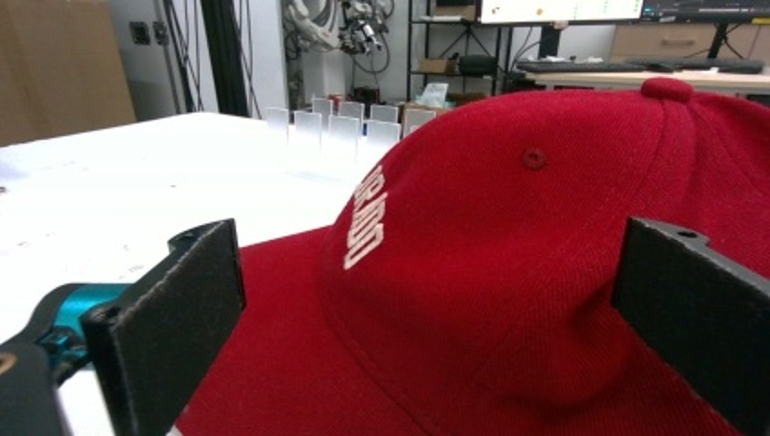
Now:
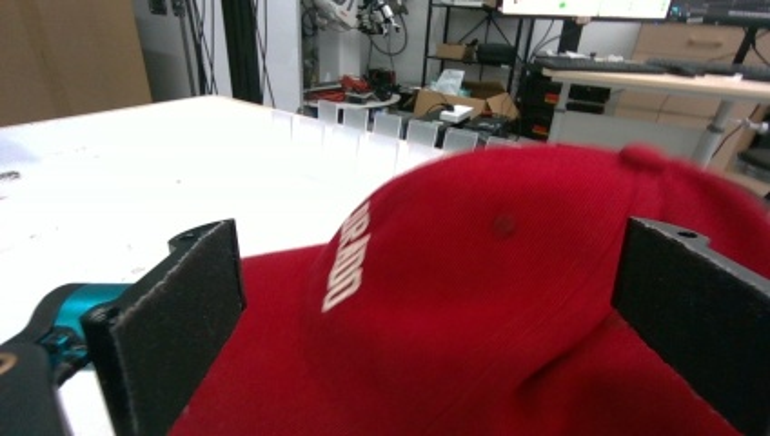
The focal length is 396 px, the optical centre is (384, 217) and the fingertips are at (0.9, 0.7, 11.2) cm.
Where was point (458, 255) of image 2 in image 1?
[488, 193]
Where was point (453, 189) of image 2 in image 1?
[474, 130]
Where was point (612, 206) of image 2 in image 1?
[646, 129]
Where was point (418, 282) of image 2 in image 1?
[447, 226]
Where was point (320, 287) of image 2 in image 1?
[339, 248]
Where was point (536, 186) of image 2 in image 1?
[563, 118]
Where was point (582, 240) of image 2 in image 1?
[618, 165]
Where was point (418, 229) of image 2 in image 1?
[441, 175]
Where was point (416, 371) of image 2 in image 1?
[456, 314]
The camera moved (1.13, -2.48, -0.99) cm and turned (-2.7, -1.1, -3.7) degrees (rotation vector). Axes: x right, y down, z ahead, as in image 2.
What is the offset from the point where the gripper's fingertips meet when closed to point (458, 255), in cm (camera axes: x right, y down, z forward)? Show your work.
In image 1: (488, 193)
Lens distortion: small
Corrected for the turn = (488, 193) rotated by (2.7, 1.1, 3.7) degrees = (499, 181)
Shift in y = 181 - 255 = -74 px
Pixels from centre = 181 - 217 = -36 px
Depth = (focal length × move down - pixels from centre × move ahead) / shift = (396 × (-2.48) - (-36) × (-0.99)) / (-74) = (-982.08 - 35.64) / (-74) = -1017.72 / (-74) = 13.8 cm
Right of the camera = (x - centre x) × depth / focal length = (458 - 384) × 13.8 / 396 = 2.6 cm
Down from the camera = (y - centre y) × depth / focal length = (255 - 217) × 13.8 / 396 = 1.3 cm
From the fingertips = (right, down, depth) - fingertips = (2.6, 1.3, 13.8) - (0.9, 0.7, 11.2) = (1.7, 0.6, 2.6) cm
Between the fingers? no
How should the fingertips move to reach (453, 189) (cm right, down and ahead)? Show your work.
In image 1: (474, 130)
Lens distortion: small
Corrected for the turn = (474, 130) rotated by (2.7, 1.1, 3.7) degrees = (489, 116)
Shift in y = 116 - 189 = -73 px
Pixels from centre = 116 - 217 = -101 px
Depth = (focal length × move down - pixels from centre × move ahead) / shift = (396 × (-2.48) - (-101) × (-0.99)) / (-73) = (-982.08 - 99.99) / (-73) = -1082.07 / (-73) = 14.8 cm
Right of the camera = (x - centre x) × depth / focal length = (453 - 384) × 14.8 / 396 = 2.6 cm
Down from the camera = (y - centre y) × depth / focal length = (189 - 217) × 14.8 / 396 = -1.0 cm
From the fingertips = (right, down, depth) - fingertips = (2.6, -1.0, 14.8) - (0.9, 0.7, 11.2) = (1.7, -1.7, 3.6) cm
Between the fingers? no
